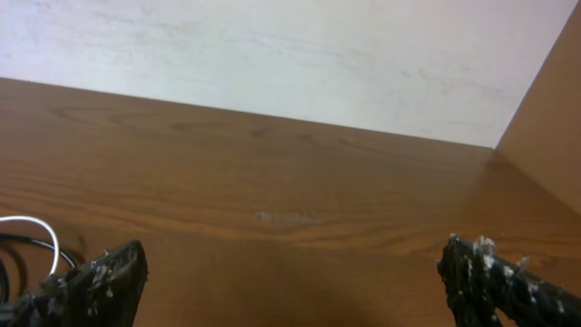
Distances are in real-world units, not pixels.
Compute the norm of the vector from the point at x=267, y=146 to the point at x=134, y=44.
=> about 30.5 cm
How far is the point at x=267, y=146 from where the picture was taken?
=> about 49.7 cm
Is it the case that the point at x=123, y=83 is closer to the camera than the point at x=452, y=281? Write 1 for yes and 0 for no.
=> 0
